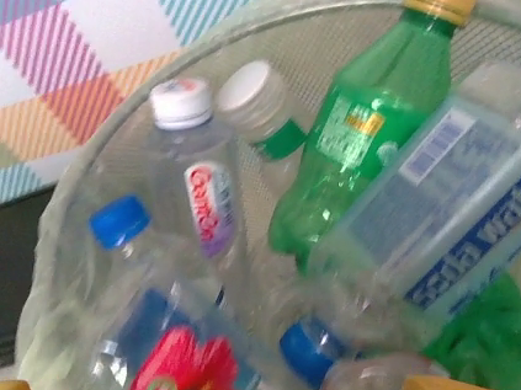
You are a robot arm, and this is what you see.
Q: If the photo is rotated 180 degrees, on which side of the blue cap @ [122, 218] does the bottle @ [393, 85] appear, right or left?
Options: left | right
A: left
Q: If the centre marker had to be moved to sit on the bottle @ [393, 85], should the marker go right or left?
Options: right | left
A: right
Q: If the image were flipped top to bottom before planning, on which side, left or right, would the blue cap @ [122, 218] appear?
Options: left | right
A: left
